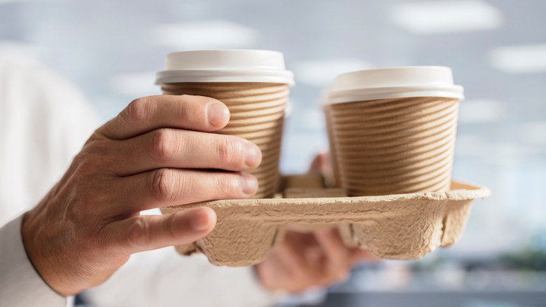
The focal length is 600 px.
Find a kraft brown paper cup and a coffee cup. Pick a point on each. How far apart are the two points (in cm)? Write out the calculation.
Kraft brown paper cup: at (249, 120), depth ≈ 40.2 cm
Coffee cup: at (241, 96), depth ≈ 39.8 cm
Difference in the image plane ≈ 1.6 cm
Depth difference = 40.2 - 39.8 = 0.4 cm
Straight-line distance = sqrt(difference in the image plane^2 + depth difference^2) = sqrt(1.6^2 + 0.4^2) = 1.6 cm
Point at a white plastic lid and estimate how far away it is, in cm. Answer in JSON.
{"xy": [225, 67], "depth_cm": 39.4}
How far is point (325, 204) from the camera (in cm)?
38.7
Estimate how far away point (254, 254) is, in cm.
44.1
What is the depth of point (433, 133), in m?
0.41
